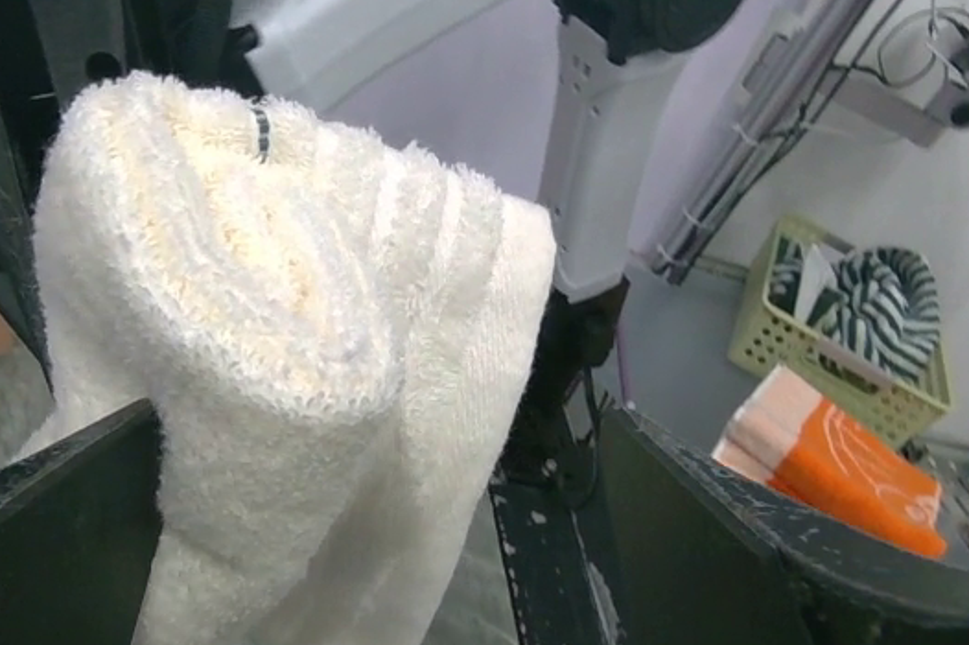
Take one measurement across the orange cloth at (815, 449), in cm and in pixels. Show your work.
Real span ≈ 18.2 cm
Edges: (740, 408), (937, 517)
Span in the image = √((937 - 740)² + (517 - 408)²) = 225 px
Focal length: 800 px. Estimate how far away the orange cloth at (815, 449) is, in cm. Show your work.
Depth = focal length · real span / span in the image = 800 · 18.2 / 225 = 64.7 cm
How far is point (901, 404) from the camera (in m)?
0.78
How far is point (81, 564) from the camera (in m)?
0.11
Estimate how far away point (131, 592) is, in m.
0.13
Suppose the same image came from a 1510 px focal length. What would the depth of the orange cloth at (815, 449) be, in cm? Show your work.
Depth = focal length · real span / span in the image = 1510 · 18.2 / 225 = 122.1 cm
